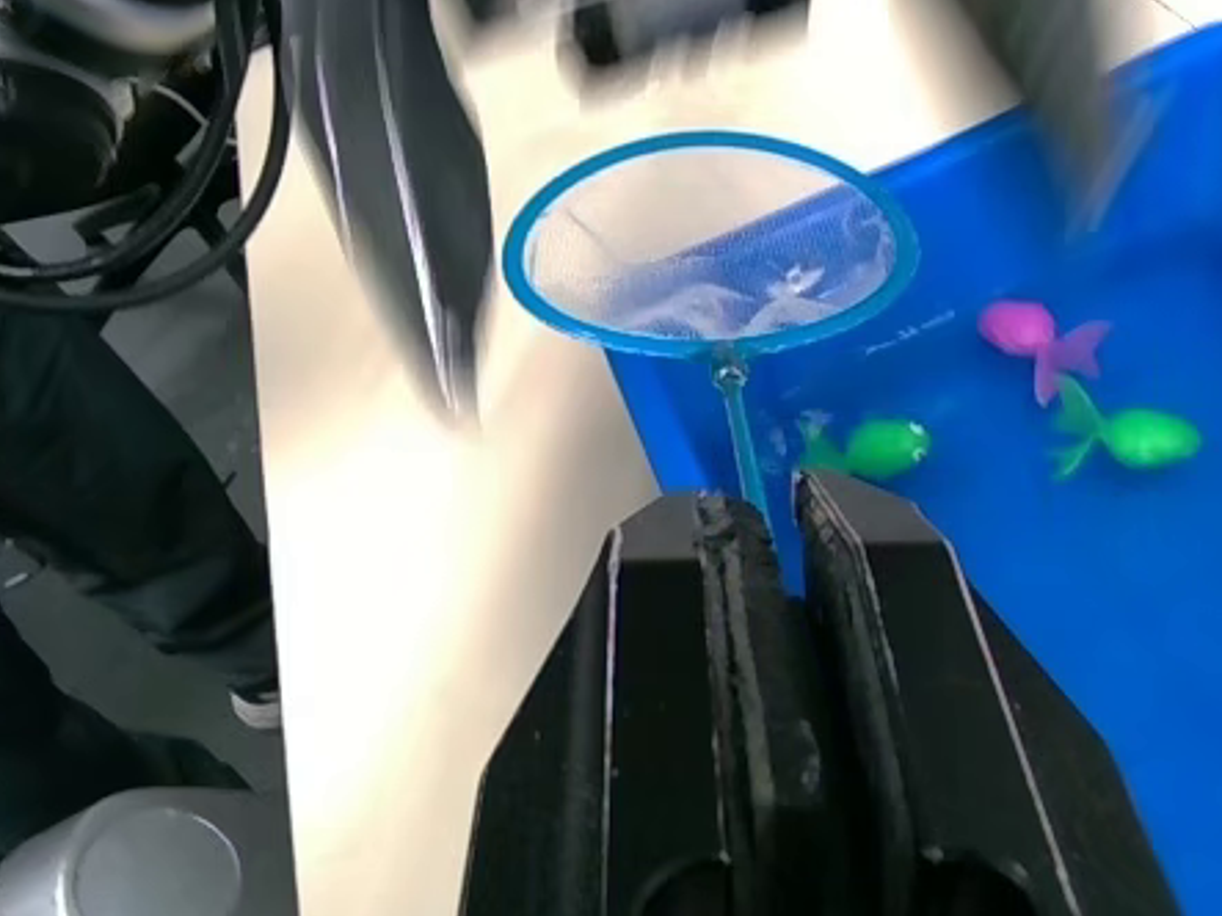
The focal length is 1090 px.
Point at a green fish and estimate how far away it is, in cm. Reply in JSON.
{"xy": [1143, 440], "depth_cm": 28.1}
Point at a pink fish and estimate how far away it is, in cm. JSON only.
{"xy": [1016, 326], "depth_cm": 30.4}
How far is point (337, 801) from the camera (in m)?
0.304
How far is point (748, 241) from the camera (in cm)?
21.4
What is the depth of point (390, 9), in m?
0.132
